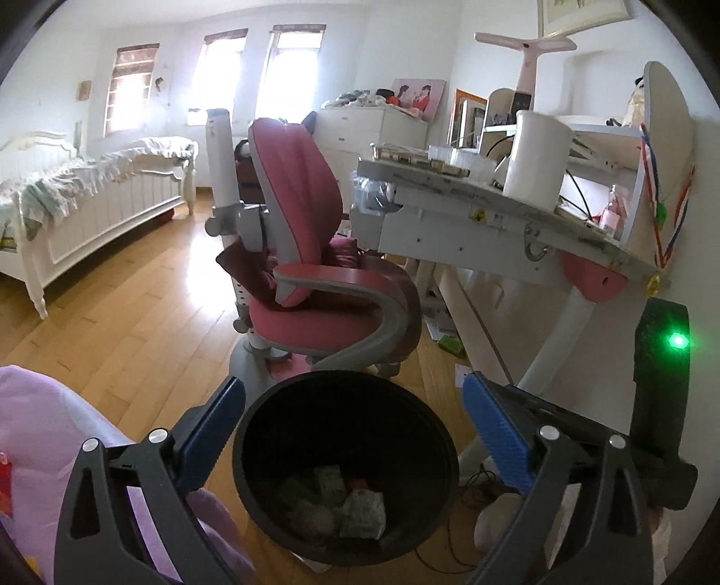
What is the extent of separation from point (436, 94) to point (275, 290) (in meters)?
2.372

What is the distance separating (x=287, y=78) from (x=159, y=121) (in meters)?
1.848

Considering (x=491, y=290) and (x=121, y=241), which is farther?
(x=121, y=241)

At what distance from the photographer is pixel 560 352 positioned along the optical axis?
0.398 m

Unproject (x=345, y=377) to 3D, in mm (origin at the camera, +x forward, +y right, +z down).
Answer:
(402, -12, 113)

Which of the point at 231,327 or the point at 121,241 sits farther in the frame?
the point at 121,241

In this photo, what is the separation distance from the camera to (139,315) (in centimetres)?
103.7

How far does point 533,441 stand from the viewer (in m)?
0.061

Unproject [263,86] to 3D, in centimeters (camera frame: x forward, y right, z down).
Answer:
(246.7, -108.5, -258.8)

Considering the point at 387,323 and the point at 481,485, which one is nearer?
the point at 387,323

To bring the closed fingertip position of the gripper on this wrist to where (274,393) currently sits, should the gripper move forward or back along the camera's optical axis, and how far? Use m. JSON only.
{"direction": "forward", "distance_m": 0.219}

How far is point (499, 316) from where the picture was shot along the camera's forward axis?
933mm

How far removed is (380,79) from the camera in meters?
2.162

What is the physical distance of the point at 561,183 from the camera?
0.817ft

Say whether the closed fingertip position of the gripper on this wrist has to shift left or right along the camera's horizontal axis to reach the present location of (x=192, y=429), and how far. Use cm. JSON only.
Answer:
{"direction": "left", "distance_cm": 5.1}

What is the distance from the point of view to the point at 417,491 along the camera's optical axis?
359 mm

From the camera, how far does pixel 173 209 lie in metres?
2.187

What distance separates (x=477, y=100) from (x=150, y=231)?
252.5 centimetres

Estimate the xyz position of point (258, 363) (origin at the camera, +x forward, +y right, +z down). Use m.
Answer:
(0.815, -0.295, 0.196)

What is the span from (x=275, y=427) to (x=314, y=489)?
0.655 ft

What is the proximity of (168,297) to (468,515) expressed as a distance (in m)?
1.563

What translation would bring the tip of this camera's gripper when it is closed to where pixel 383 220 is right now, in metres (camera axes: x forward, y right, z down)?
(0.236, 0.041, -0.145)

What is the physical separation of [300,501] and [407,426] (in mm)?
269

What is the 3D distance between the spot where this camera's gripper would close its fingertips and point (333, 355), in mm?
395

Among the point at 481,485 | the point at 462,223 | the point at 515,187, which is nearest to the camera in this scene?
the point at 515,187

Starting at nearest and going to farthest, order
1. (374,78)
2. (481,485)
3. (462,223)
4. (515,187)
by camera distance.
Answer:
1. (515,187)
2. (462,223)
3. (481,485)
4. (374,78)

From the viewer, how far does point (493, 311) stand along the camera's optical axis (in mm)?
985
